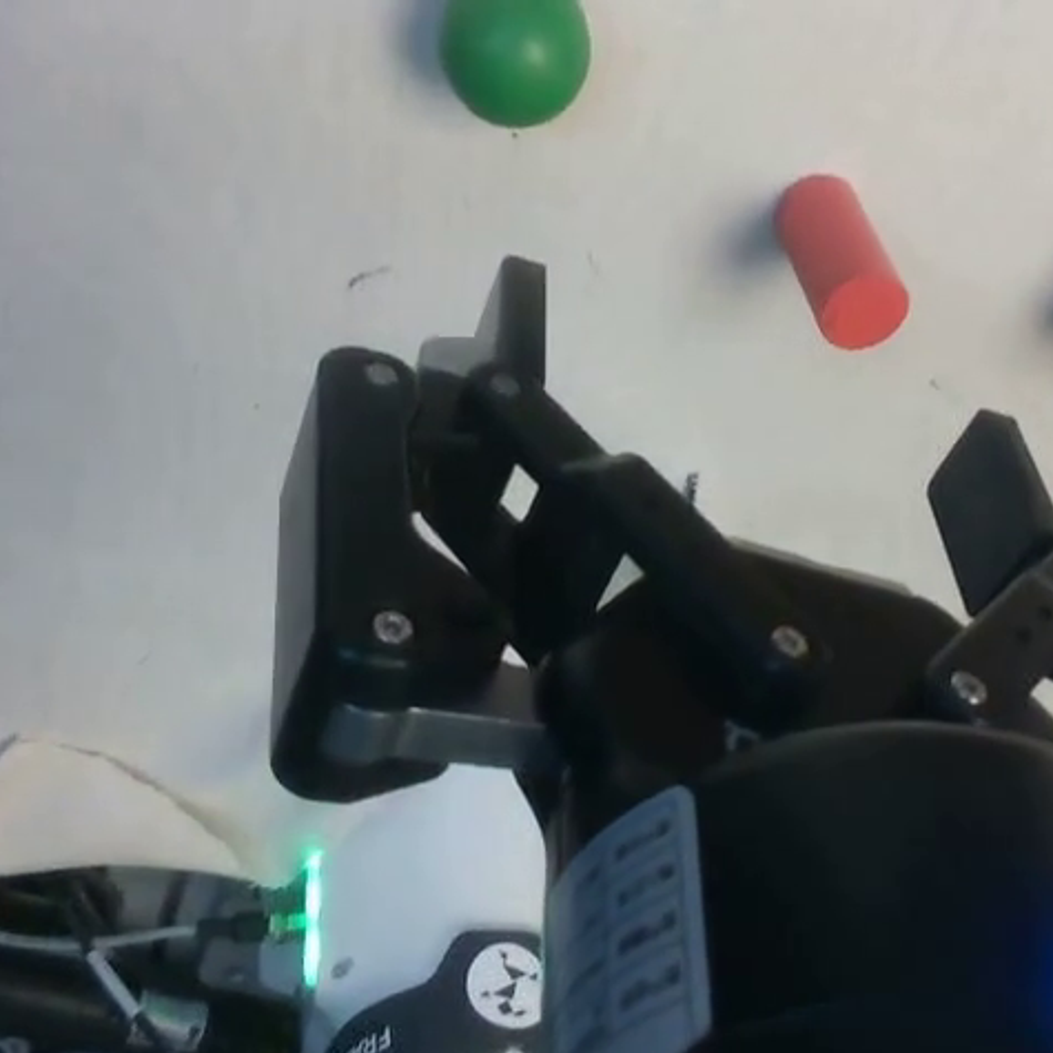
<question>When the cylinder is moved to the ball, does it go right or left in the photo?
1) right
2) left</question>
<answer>2)</answer>
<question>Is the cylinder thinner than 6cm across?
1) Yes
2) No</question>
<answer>1)</answer>
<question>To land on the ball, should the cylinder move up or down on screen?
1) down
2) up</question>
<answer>2)</answer>
